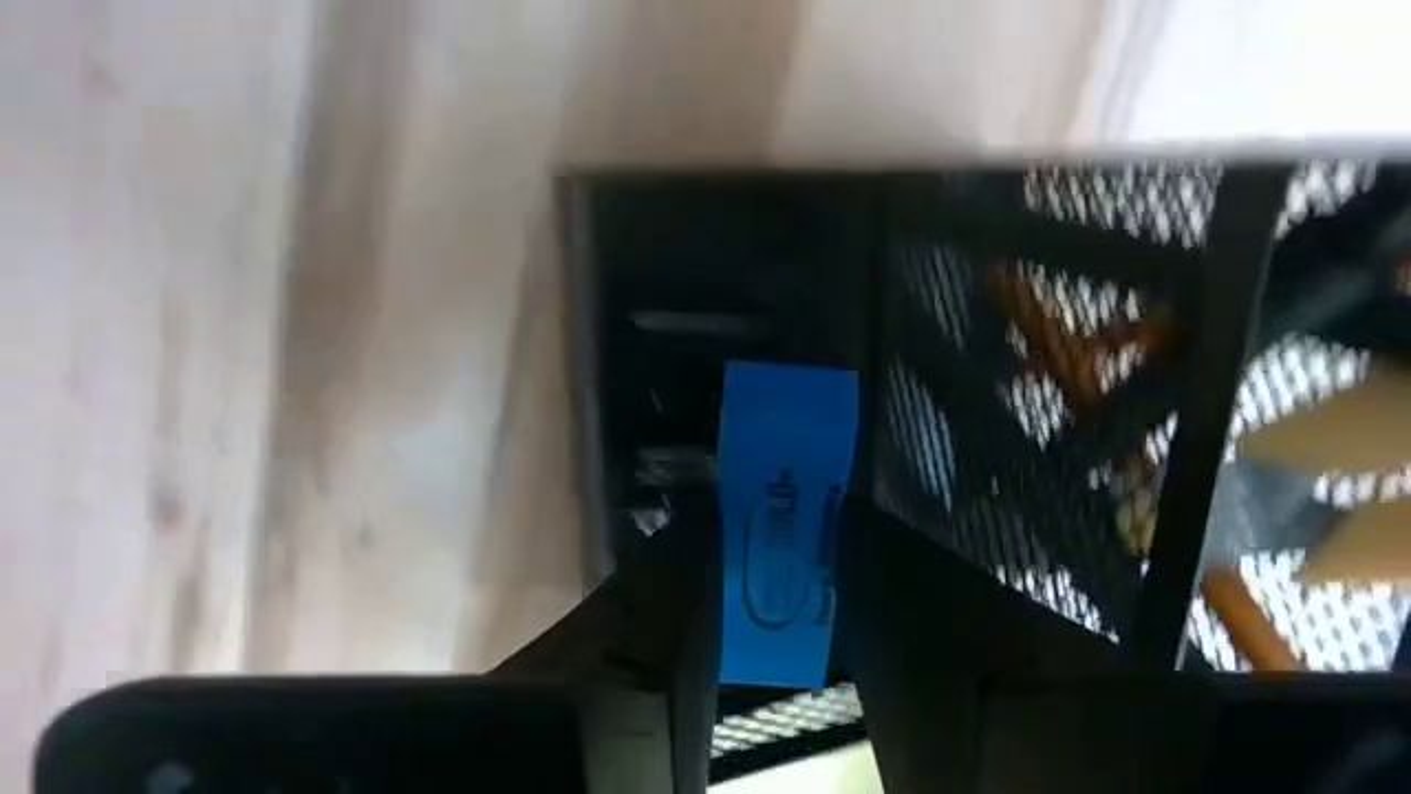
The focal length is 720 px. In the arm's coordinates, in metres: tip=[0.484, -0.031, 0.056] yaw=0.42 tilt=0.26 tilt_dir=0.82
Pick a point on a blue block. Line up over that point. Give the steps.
Blue block: pixel (788, 526)
Spot straight below the gripper: (785, 521)
Offset right in the picture ≈ -0.001 m
Offset up in the picture ≈ 0.000 m
Picture right, in the arm's axes = (cos(yaw), sin(yaw)) = (cos(0.42), sin(0.42)) = (0.913, 0.408)
Picture up, in the arm's axes = (-sin(yaw), cos(yaw)) = (-0.408, 0.913)
Move = offset right × picture right + offset up × picture up = -0.001 × (0.913, 0.408) + 0.000 × (-0.408, 0.913) = (-0.001, 0.000) m
Goal = tip + move = (0.484, -0.031) + (-0.001, 0.000) = (0.483, -0.031) m
Distance to move = √((-0.001)² + 0.000²) = 0.001 m
Lined up to begin with (within 0.02 m)? 0.001 < 0.02, so yes
